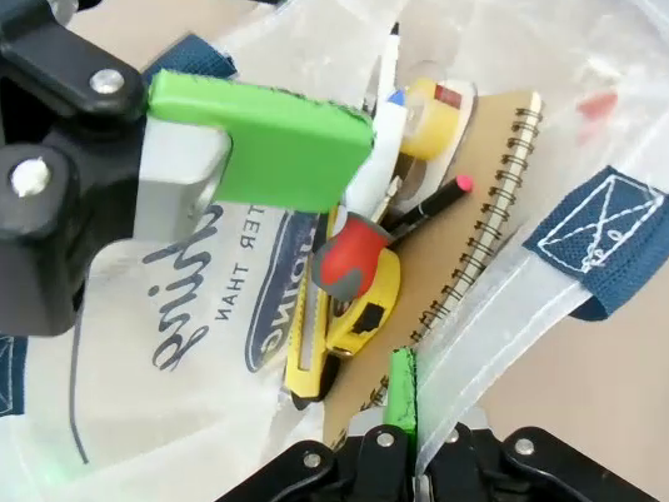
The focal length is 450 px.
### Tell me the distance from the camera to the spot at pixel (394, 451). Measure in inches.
3.6 in.

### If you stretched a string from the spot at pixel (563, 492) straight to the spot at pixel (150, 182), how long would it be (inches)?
3.7 in.

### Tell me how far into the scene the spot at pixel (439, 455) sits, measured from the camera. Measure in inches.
3.5 in.

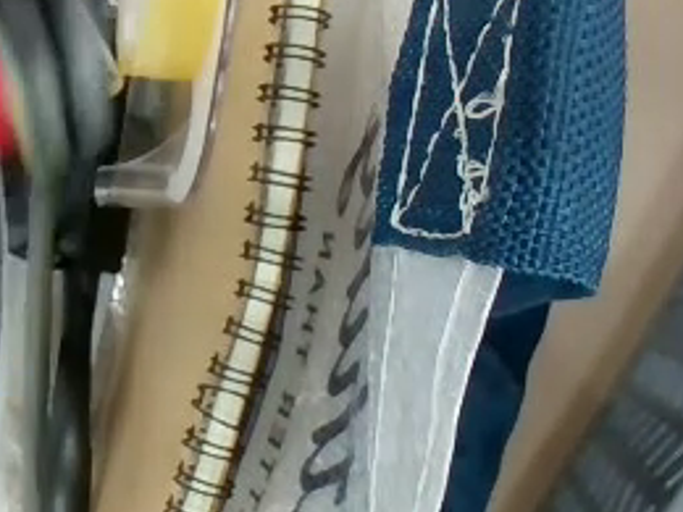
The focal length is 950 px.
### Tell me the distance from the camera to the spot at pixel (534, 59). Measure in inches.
4.5 in.

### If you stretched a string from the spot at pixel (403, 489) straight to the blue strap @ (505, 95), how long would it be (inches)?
2.1 in.

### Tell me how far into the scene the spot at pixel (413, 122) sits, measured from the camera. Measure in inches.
5.3 in.

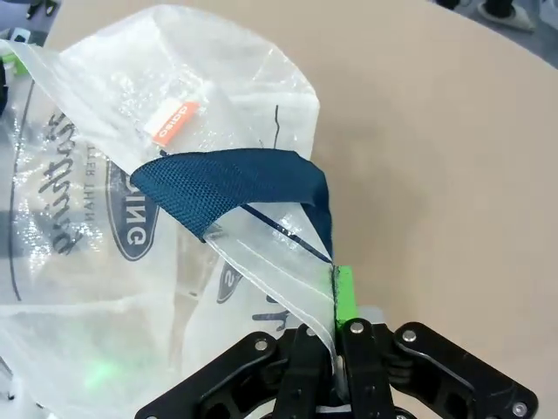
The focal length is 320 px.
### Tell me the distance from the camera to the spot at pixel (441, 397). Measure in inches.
3.1 in.

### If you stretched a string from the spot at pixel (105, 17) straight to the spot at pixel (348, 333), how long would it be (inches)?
19.5 in.

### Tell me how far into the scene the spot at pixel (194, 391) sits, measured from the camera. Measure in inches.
3.0 in.

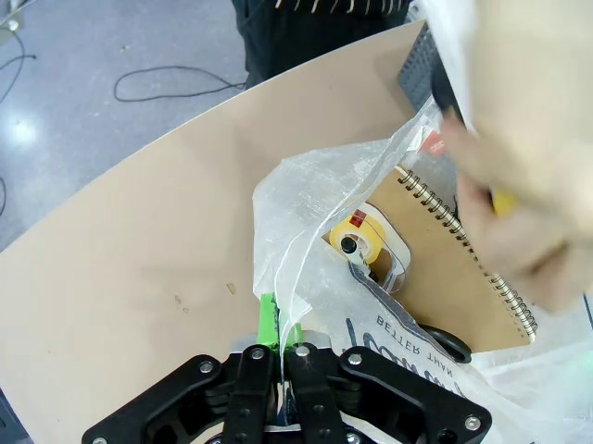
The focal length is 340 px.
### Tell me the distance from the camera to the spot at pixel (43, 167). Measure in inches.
47.3 in.

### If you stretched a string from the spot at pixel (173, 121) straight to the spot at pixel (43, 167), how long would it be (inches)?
26.2 in.

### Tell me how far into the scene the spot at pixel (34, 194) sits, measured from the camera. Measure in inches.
46.6 in.

